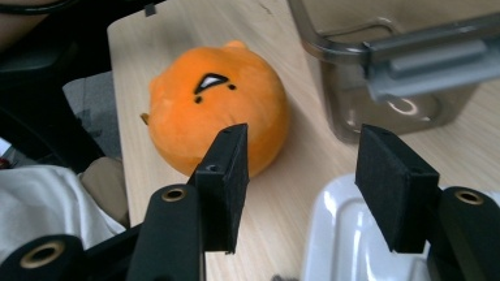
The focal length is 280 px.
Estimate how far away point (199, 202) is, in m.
0.067
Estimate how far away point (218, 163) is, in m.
0.075
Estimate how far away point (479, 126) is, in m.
0.264
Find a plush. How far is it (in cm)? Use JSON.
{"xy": [218, 108], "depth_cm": 20.5}
